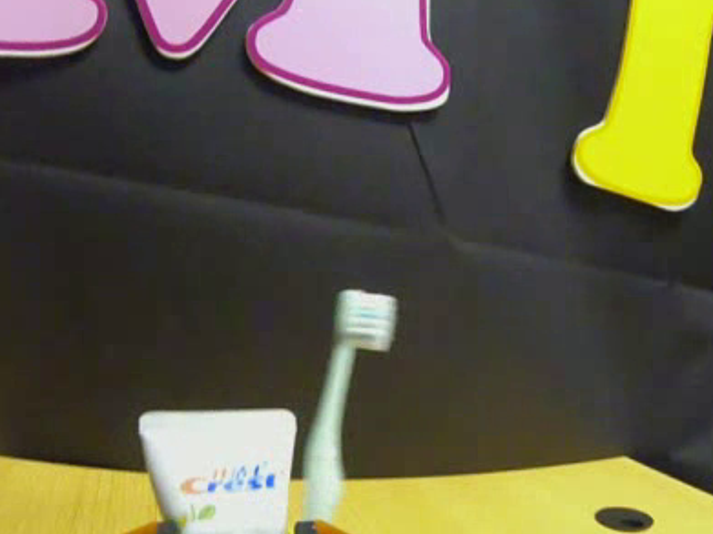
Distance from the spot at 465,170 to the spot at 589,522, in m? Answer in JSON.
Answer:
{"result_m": 0.320}
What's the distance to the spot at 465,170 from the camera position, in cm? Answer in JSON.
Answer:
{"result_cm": 43.0}
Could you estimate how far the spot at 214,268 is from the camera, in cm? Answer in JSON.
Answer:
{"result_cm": 39.0}
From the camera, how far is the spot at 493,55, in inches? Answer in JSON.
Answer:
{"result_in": 16.6}
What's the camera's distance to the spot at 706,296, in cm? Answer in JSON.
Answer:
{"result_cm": 52.9}
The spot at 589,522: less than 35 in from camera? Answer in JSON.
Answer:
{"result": true}
